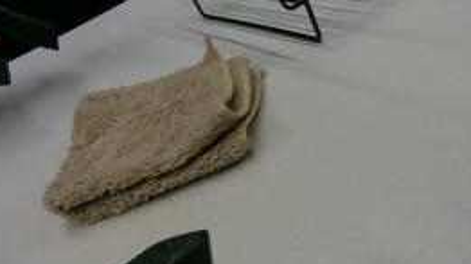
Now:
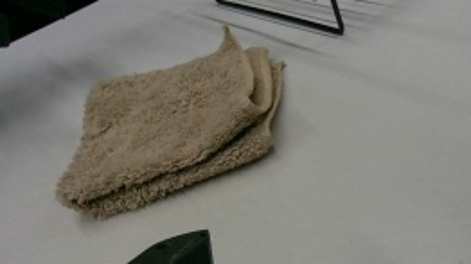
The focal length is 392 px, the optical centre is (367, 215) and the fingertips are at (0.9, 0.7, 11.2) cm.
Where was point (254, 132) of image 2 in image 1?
[232, 136]
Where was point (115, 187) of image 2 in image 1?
[100, 193]
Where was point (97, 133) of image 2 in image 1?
[85, 144]
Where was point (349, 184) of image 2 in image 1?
[323, 181]
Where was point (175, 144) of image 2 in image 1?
[156, 150]
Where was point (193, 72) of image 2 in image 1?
[176, 83]
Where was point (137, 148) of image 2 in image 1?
[121, 155]
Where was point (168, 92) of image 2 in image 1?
[152, 102]
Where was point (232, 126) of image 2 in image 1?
[209, 131]
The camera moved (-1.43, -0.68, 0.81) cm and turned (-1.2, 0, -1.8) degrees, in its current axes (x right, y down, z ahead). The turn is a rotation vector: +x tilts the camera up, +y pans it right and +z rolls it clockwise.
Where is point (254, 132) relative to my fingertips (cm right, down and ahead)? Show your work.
Match in image 1: (232, 136)
Lens distortion: small
Corrected for the turn = (232, 136) rotated by (1.2, 0, 1.8) degrees = (234, 123)
Disparity in x = 234 - 254 = -20 px
Pixels from centre = 234 - 367 = -133 px
Depth = (focal length * move right - pixels from centre * move ahead) / disparity = (392 * (-1.43) - (-133) * 0.81) / (-20) = (-560.56 - (-107.73)) / (-20) = -452.83 / (-20) = 22.6 cm
Right of the camera = (x - centre x) * depth / focal length = (254 - 367) * 22.6 / 392 = -6.5 cm
Down from the camera = (y - centre y) * depth / focal length = (132 - 215) * 22.6 / 392 = -4.8 cm
From the fingertips = (right, down, depth) - fingertips = (-6.5, -4.8, 22.6) - (0.9, 0.7, 11.2) = (-7.4, -5.5, 11.4) cm
Between the fingers? no
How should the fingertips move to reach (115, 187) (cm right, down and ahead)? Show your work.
Match in image 1: (100, 193)
Lens distortion: small, but there's too little parallax to triangulate reliably
Depth by eye ~ 21.6 cm
Right of the camera = (x - centre x) * depth / focal length = (115 - 367) * 21.6 / 392 = -13.9 cm
Down from the camera = (y - centre y) * depth / focal length = (187 - 215) * 21.6 / 392 = -1.5 cm
From the fingertips = (right, down, depth) - fingertips = (-13.9, -1.5, 21.6) - (0.9, 0.7, 11.2) = (-14.8, -2.2, 10.4) cm
Between the fingers? no
